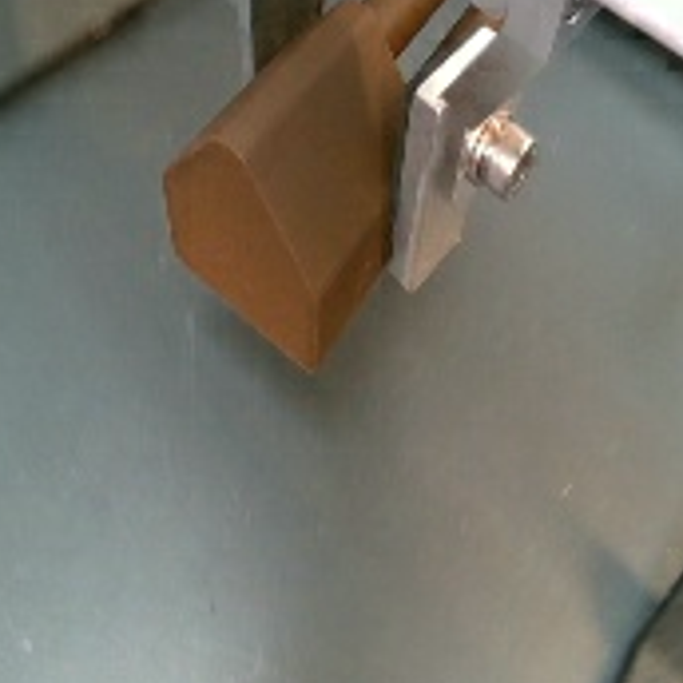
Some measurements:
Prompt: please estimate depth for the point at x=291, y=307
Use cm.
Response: 12.2

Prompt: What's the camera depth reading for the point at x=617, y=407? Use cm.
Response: 16.7

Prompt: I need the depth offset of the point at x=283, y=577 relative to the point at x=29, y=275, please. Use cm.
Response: -2.6

